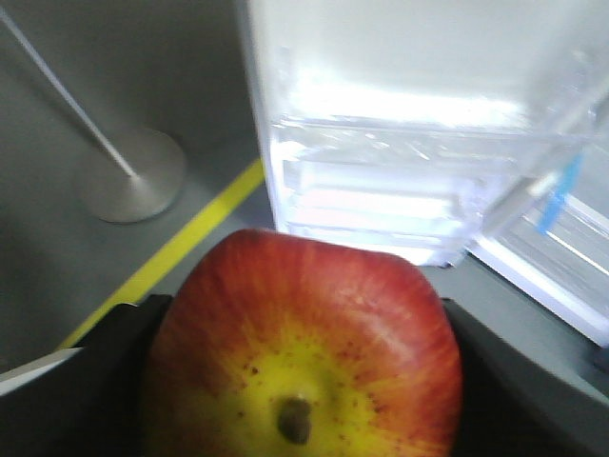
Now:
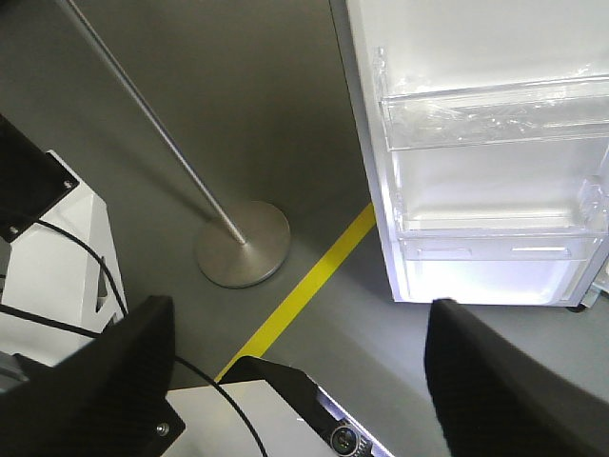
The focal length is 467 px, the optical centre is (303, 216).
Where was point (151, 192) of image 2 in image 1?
[22, 102]
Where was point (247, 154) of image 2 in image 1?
[140, 70]
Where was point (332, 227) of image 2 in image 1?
[229, 166]
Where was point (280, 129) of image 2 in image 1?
[179, 46]
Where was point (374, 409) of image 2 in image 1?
hidden
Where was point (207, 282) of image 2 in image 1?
[89, 214]
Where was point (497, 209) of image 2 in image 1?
[385, 193]
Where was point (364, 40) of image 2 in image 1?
[259, 42]
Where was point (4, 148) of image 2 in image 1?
moved
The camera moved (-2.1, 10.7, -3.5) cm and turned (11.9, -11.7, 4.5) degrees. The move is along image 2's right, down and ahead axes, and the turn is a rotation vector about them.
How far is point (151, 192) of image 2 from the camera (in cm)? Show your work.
In image 1: (22, 102)
Lens distortion: small
Without the rotation = (22, 102) rotated by (-11.9, 11.7, -4.5) degrees = (140, 223)
Shift in y = 223 - 192 = 31 px
Pixels from centre = 223 - 216 = 7 px
Depth = (focal length * move down - pixels from centre * move ahead) / shift = (467 * 10.7 - 7 * (-3.5)) / 31 = (4996.9 - (-24.5)) / 31 = 5021.4 / 31 = 162.0 cm
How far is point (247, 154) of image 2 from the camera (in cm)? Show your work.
In image 1: (140, 70)
Lens distortion: small
Without the rotation = (140, 70) rotated by (-11.9, 11.7, -4.5) degrees = (239, 184)
Shift in y = 184 - 154 = 30 px
Pixels from centre = 184 - 216 = -32 px
Depth = (focal length * move down - pixels from centre * move ahead) / shift = (467 * 10.7 - (-32) * (-3.5)) / 30 = (4996.9 - 112) / 30 = 4884.9 / 30 = 162.8 cm
